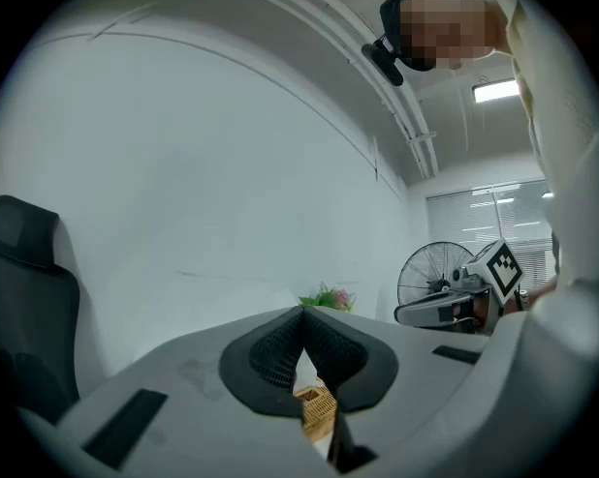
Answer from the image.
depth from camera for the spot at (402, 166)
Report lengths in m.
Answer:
2.319 m.
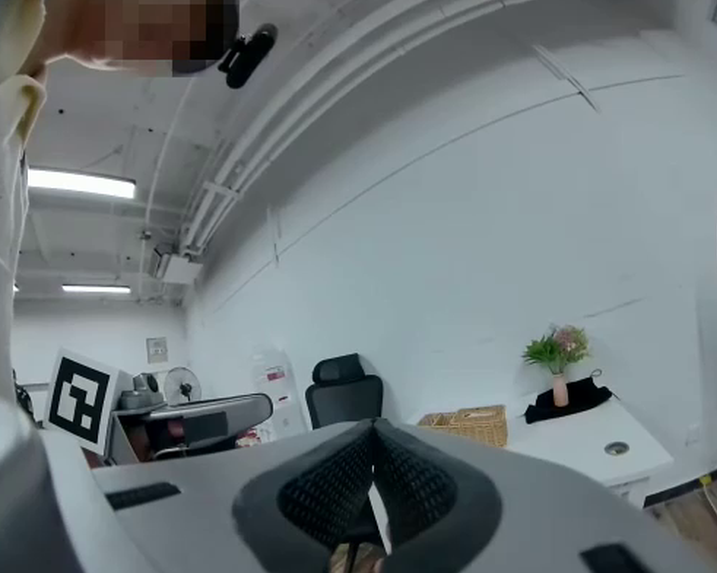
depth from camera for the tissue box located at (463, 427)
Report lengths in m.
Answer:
0.562 m.
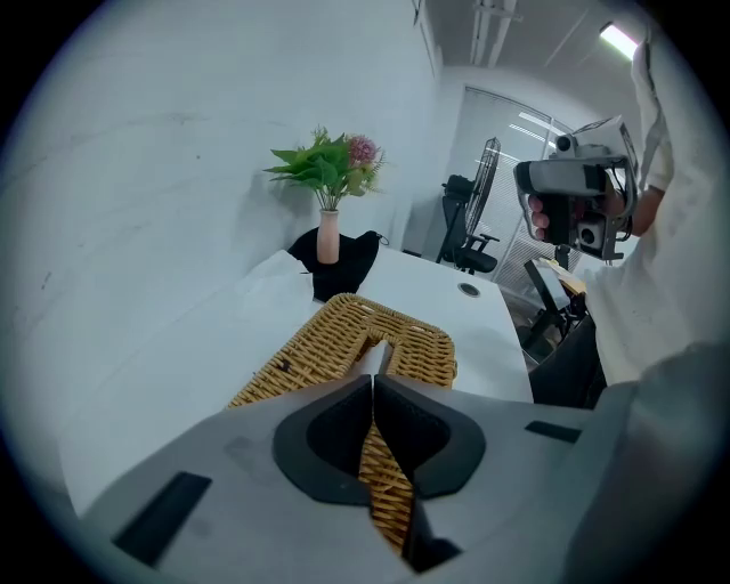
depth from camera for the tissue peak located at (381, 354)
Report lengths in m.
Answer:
0.144 m.
